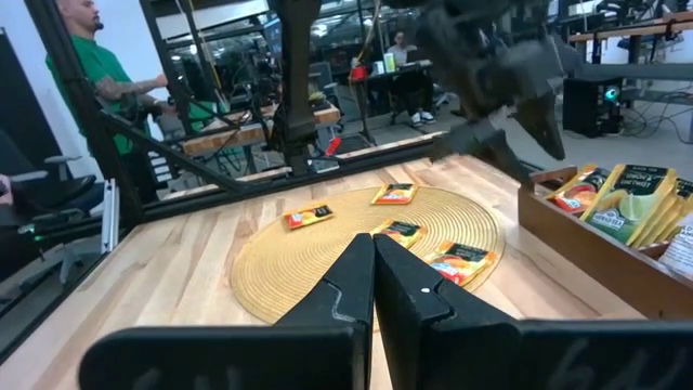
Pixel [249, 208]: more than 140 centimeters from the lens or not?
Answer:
No.
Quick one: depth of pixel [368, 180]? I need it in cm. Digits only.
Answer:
71.8
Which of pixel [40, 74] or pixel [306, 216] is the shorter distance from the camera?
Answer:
pixel [306, 216]
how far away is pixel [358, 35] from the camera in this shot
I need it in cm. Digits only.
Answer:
423.9
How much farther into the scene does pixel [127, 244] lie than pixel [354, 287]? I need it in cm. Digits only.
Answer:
58.9
